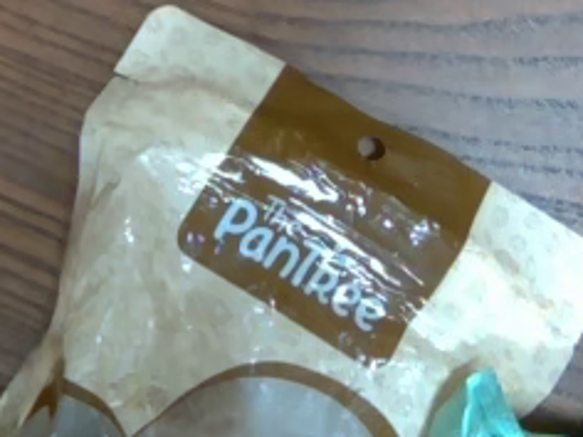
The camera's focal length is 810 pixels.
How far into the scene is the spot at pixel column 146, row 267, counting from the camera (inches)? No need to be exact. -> 9 in
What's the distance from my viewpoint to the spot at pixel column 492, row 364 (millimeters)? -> 238 mm
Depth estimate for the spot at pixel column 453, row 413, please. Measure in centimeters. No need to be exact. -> 23 cm
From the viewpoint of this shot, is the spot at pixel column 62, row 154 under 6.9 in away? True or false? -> false
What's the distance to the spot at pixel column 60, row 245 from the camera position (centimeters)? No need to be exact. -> 25 cm
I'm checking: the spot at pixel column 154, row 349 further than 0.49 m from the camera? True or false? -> false
